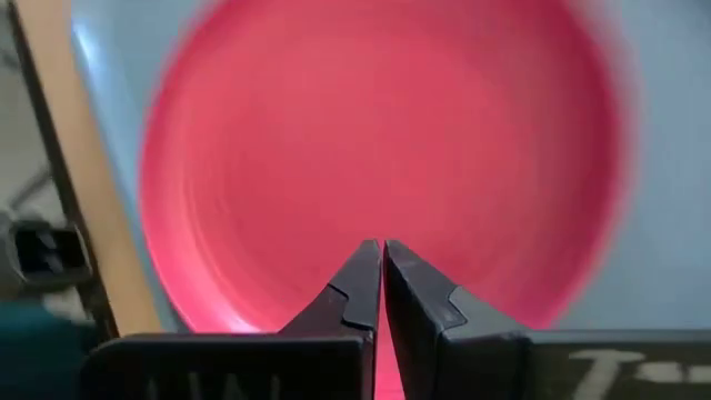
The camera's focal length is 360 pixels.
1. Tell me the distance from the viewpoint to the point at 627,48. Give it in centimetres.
17.2
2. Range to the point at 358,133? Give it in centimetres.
20.0
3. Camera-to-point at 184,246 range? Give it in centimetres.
21.5
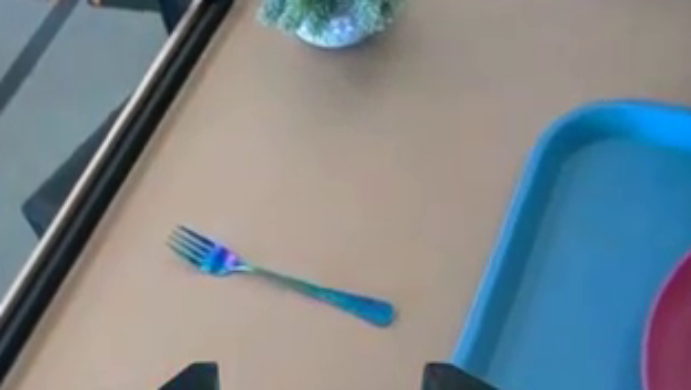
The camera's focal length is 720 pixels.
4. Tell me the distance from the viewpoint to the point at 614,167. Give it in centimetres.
54.9
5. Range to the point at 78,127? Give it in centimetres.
196.3
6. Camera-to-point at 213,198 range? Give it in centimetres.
58.5
